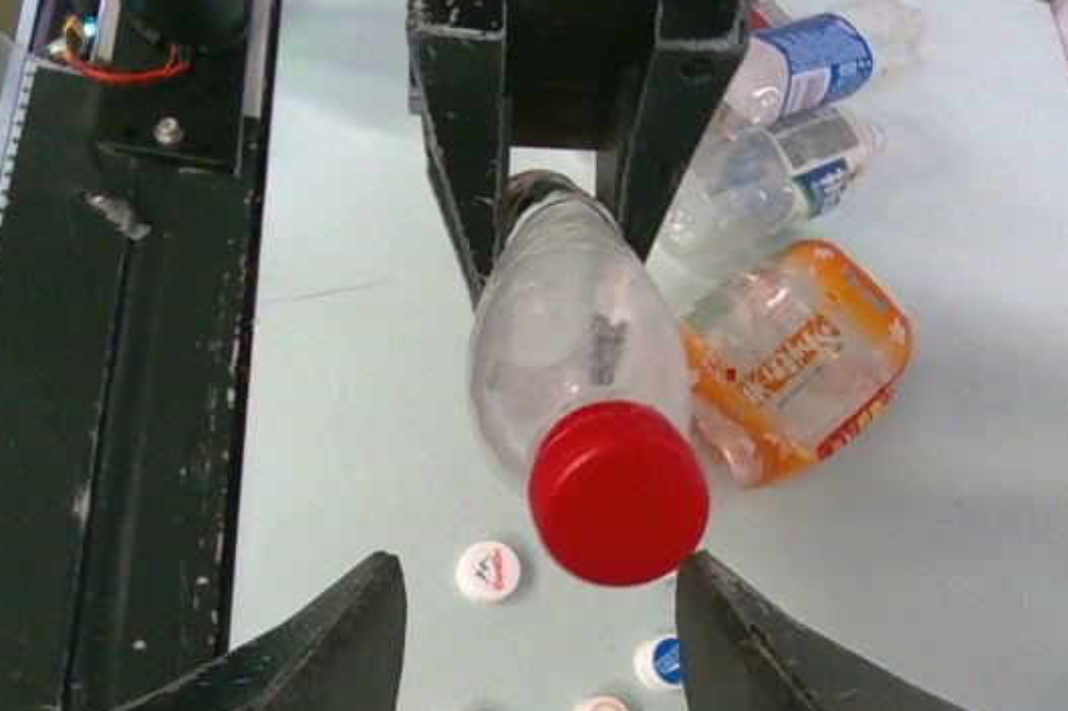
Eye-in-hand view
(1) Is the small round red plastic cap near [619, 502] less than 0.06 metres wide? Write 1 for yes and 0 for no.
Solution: 1
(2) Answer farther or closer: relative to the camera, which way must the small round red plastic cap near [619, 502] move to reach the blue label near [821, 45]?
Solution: farther
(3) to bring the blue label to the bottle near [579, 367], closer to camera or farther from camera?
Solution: closer
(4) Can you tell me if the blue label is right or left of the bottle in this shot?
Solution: right
